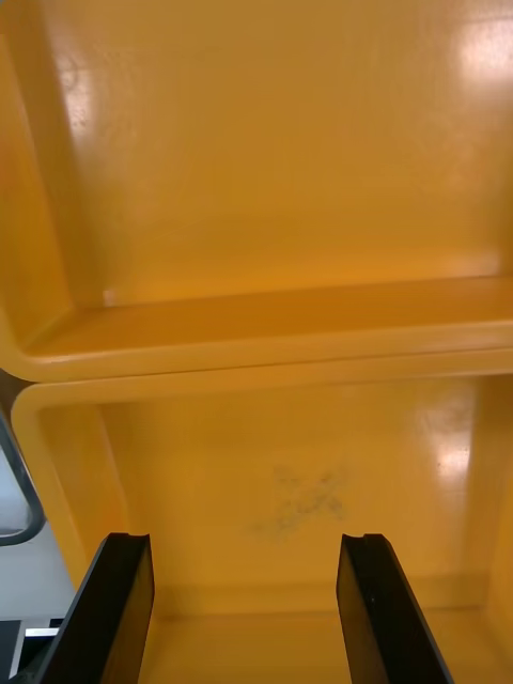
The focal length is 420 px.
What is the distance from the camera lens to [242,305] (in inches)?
10.19

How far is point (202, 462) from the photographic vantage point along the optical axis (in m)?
0.320

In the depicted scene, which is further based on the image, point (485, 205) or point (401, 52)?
point (485, 205)

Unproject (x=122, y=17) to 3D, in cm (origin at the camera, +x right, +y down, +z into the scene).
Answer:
(-6.5, -16.8, 21.5)

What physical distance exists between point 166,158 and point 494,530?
1.222 ft

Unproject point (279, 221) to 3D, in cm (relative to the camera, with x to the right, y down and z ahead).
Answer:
(1.9, -7.2, 25.2)

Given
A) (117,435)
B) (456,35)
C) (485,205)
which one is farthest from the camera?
(117,435)

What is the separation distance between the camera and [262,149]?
238 millimetres

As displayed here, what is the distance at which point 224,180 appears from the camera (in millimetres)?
244

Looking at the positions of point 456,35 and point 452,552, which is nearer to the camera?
point 456,35

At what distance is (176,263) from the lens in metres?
0.263

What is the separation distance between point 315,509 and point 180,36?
1.077ft

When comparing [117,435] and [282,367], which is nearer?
[282,367]

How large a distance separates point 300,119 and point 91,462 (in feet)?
0.841

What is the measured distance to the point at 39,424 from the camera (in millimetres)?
233

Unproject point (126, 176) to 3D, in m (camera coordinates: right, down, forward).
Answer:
(-0.070, -0.096, 0.244)

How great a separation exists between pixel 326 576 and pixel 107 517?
0.194 metres

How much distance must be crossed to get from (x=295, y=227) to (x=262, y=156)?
44mm

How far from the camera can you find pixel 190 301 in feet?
0.890

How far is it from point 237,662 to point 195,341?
303 mm

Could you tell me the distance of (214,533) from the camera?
13.69 inches

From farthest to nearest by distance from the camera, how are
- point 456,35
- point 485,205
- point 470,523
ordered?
1. point 470,523
2. point 485,205
3. point 456,35

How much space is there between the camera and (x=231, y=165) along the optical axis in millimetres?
241
